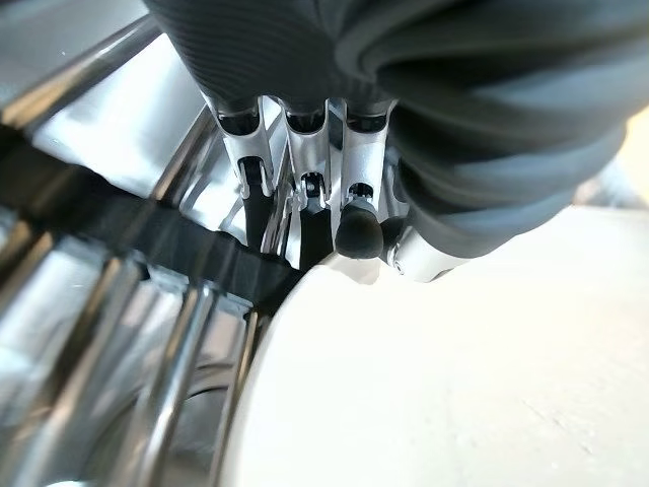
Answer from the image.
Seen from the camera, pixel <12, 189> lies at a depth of 8 cm.
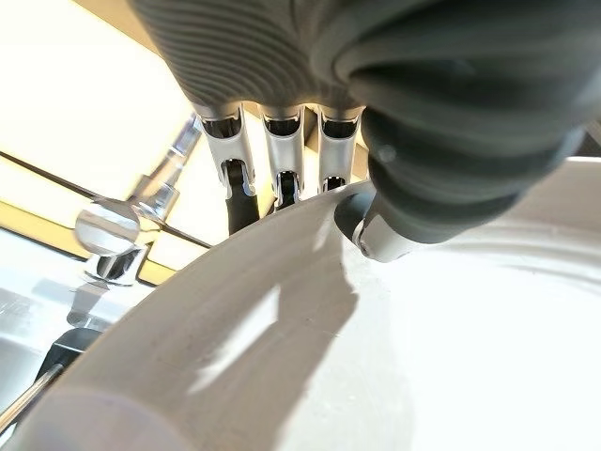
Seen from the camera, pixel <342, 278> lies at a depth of 12 cm.
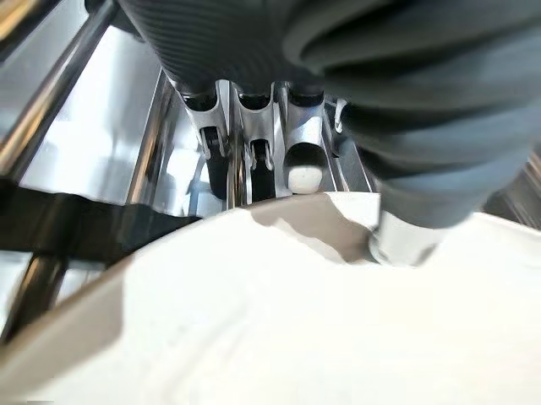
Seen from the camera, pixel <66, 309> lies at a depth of 8 cm.
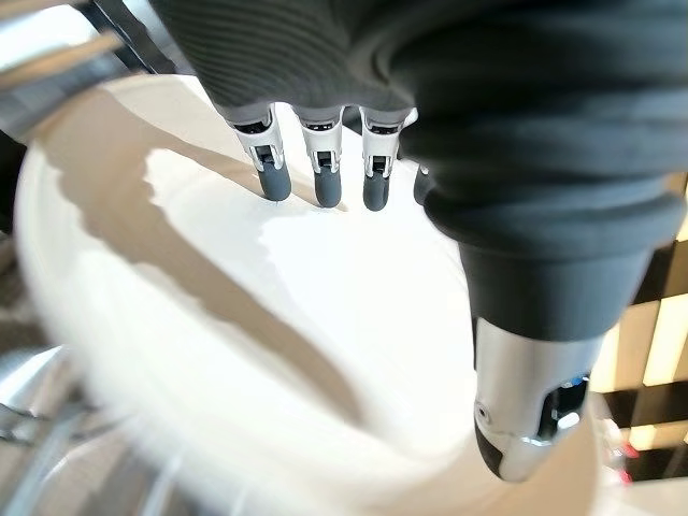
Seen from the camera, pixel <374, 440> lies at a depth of 13 cm.
